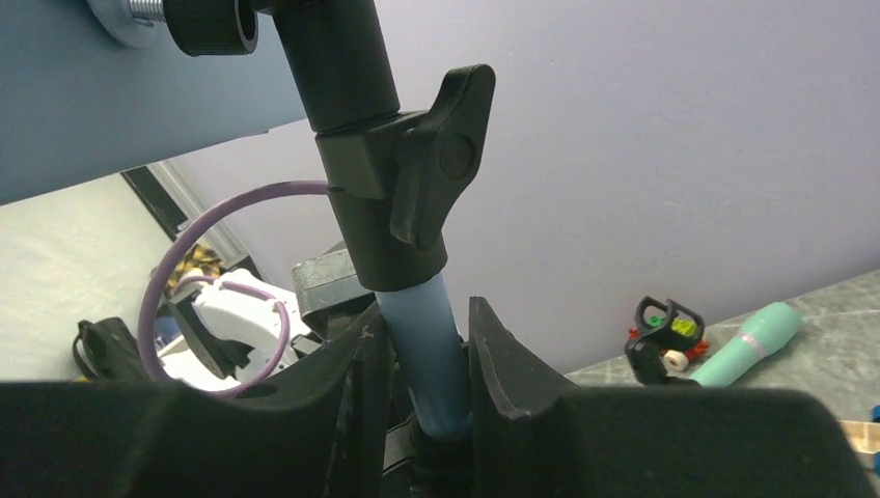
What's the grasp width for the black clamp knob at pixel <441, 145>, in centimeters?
1.9cm

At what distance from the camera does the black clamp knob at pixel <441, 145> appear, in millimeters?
98mm

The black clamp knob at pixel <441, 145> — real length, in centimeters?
4.4cm

